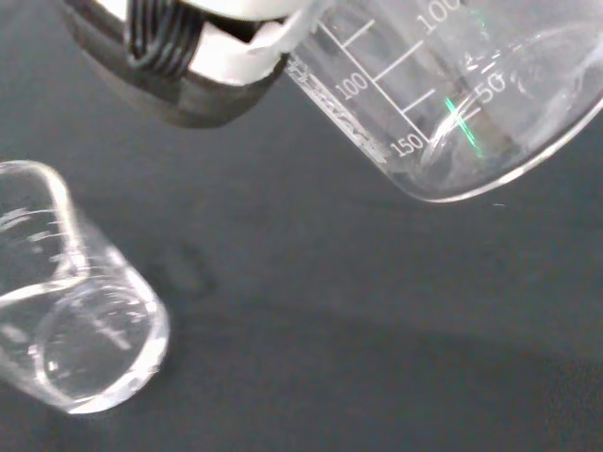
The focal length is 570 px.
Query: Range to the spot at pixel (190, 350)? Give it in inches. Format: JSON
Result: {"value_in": 10.5}
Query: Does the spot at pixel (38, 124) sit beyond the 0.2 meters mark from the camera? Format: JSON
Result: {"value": true}
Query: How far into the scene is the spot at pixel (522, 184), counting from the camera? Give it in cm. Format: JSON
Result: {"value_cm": 28.1}
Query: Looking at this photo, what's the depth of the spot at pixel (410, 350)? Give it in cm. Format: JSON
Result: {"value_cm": 24.6}
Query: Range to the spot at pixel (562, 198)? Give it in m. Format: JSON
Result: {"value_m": 0.271}
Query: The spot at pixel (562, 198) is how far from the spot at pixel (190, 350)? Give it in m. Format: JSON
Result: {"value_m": 0.187}
